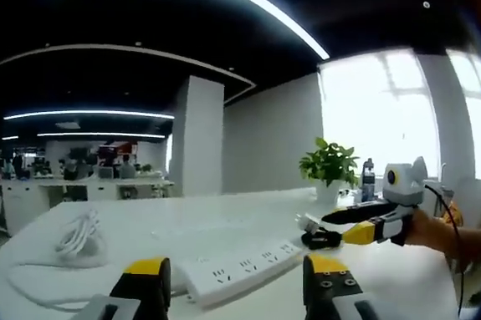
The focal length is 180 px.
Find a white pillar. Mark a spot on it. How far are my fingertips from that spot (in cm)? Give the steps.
Where the fingertips would meet: at (229, 245), depth ≈ 12.4 cm
White pillar: at (197, 129), depth ≈ 273.4 cm
Ahead = object depth − fingertip depth = 273.4 − 12.4 = 261.0 cm
Right of the fingertips ≈ -57.1 cm
Down from the fingertips ≈ -81.1 cm
Distance = √(ahead² + right² + down²) = √(261.0² + (-57.1)² + (-81.1)²) = 279.2 cm
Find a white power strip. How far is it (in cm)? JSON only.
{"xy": [216, 280], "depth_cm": 19.1}
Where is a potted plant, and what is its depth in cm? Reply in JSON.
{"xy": [329, 165], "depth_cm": 83.3}
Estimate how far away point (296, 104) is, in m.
2.609
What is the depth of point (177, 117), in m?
2.905
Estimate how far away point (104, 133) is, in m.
4.039
